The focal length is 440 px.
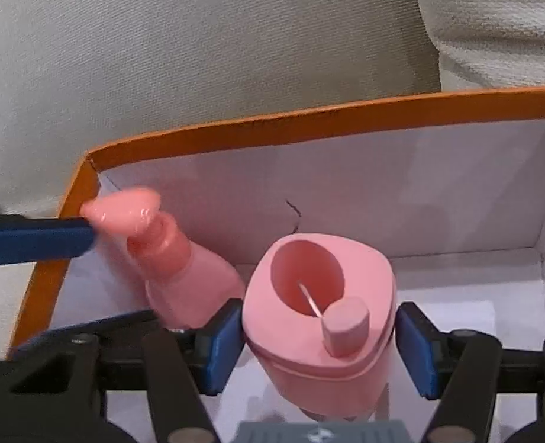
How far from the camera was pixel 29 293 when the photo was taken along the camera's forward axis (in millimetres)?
161

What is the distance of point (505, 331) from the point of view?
194mm

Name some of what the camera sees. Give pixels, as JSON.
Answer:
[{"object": "pink pump bottle", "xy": [189, 275]}, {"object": "orange-rimmed white box", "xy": [331, 112]}, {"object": "pink cup-shaped container", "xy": [325, 322]}]

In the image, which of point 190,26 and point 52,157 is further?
point 52,157

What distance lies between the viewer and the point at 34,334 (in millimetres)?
153

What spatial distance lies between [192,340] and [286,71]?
230 millimetres

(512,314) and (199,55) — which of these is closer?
(512,314)

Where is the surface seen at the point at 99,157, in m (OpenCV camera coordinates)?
(-0.084, -0.030, 0.201)

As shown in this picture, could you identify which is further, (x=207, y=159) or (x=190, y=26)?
(x=190, y=26)

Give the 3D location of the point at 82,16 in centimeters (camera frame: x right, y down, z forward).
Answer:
(-15.2, -15.4, 29.7)

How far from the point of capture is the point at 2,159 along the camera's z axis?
1.291 ft

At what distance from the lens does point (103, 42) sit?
305 millimetres

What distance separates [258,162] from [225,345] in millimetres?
98

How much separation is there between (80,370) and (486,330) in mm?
189

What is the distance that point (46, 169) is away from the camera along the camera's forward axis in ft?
1.268

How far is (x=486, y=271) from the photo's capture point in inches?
8.39

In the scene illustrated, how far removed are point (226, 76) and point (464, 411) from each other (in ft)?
0.922

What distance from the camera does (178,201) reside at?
21.7cm
